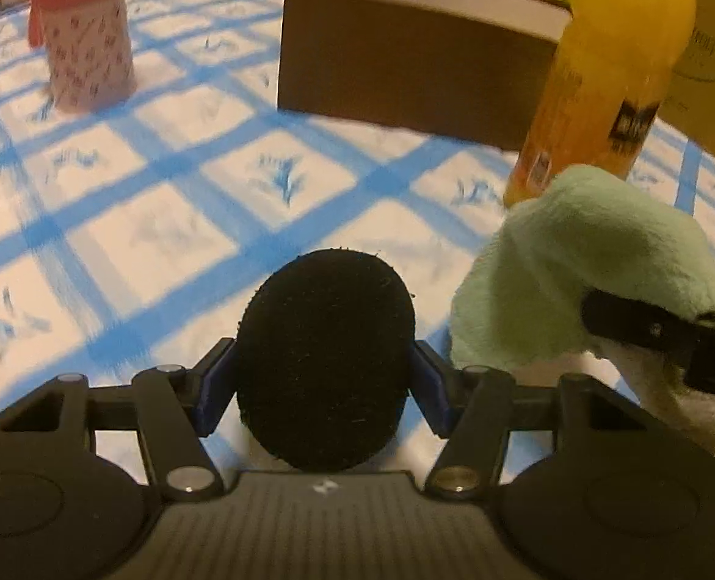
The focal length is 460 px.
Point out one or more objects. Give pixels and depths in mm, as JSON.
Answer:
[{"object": "open brown box", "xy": [416, 46], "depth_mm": 326}, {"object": "pink patterned container", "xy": [83, 35], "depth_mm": 290}, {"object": "cloth", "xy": [574, 279], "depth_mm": 157}, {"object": "blue-checked table", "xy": [142, 229], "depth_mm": 268}]

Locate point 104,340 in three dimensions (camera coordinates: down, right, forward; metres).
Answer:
(0.030, -0.133, 0.215)

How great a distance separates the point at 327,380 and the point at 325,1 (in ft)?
0.978

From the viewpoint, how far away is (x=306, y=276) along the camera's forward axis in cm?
14.4

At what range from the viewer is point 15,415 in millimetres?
68

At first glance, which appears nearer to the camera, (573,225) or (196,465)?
(196,465)

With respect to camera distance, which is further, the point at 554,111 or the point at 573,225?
the point at 554,111

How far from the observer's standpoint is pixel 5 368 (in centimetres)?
18.8

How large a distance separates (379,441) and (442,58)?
12.17 inches

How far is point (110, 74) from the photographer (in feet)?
1.093

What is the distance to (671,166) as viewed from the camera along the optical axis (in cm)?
46.4

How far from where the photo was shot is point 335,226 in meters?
0.299

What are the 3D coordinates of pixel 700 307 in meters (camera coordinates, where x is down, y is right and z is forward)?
(0.009, 0.108, 0.114)

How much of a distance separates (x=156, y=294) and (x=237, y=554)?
21.9 cm

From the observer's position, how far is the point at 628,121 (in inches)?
9.55

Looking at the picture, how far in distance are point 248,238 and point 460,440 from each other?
0.228 m

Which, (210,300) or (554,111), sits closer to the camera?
(210,300)

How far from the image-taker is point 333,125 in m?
0.377
